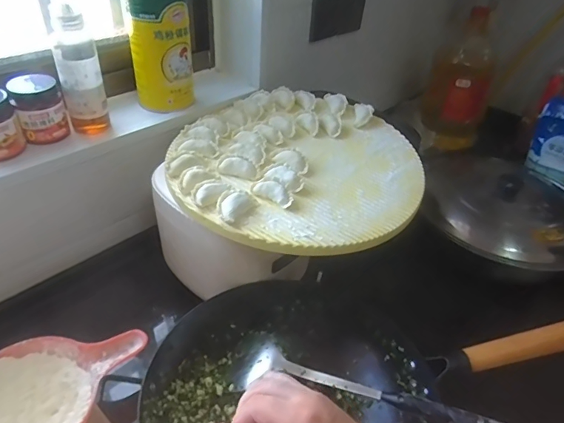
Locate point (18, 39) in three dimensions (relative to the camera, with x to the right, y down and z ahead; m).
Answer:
(-0.462, -0.302, 0.760)

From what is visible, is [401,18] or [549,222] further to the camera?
[401,18]

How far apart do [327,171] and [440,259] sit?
1.004ft

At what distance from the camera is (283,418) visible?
0.963 feet

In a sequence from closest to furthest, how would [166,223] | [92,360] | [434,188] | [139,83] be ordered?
[92,360] < [166,223] < [139,83] < [434,188]

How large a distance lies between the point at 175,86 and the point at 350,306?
0.46m

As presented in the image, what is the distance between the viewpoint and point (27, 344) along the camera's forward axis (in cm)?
57.3

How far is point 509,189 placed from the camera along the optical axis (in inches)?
30.61

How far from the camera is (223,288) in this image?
639 mm

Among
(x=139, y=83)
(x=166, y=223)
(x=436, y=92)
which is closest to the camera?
(x=166, y=223)

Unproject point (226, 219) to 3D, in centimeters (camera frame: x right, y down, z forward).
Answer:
(-7.0, 1.0, 55.0)

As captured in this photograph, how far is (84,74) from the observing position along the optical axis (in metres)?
0.62

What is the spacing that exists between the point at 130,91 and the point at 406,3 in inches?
42.91

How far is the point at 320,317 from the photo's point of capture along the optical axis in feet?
2.10

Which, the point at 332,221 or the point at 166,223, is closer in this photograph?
the point at 332,221

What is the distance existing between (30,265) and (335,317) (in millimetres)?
535

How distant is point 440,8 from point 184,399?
1.25 meters

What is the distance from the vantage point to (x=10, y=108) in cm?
61.1

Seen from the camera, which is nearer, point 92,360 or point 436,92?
point 92,360

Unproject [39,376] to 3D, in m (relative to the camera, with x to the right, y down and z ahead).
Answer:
(-0.319, 0.216, 0.568)

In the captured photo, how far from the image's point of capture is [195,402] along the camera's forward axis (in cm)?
55.0

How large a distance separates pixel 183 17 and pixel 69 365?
21.02 inches

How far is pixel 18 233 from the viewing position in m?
0.73
